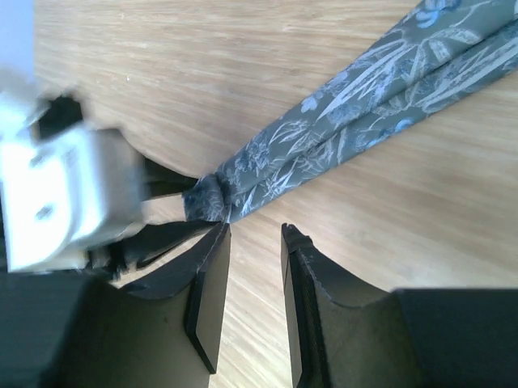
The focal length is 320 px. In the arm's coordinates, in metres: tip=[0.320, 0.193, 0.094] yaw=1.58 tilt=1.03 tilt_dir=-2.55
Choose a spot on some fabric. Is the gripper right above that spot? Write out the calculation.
Fabric: at (450, 48)
Where the gripper would land: (339, 213)
Gap right in the picture ≈ 0.063 m
Gap up in the picture ≈ 0.088 m
Picture right, in the arm's axes = (cos(yaw), sin(yaw)) = (cos(1.58), sin(1.58)) = (-0.009, 1.000)
Picture up, in the arm's axes = (-sin(yaw), cos(yaw)) = (-1.000, -0.009)
Move = gap right × picture right + gap up × picture up = 0.063 × (-0.009, 1.000) + 0.088 × (-1.000, -0.009) = (-0.089, 0.062) m
New position = tip + move = (0.320, 0.193) + (-0.089, 0.062) = (0.231, 0.255) m
Length of the move = √((-0.089)² + 0.062²) = 0.108 m
Lined up (within 0.02 m)? 0.108 ≥ 0.02, so no
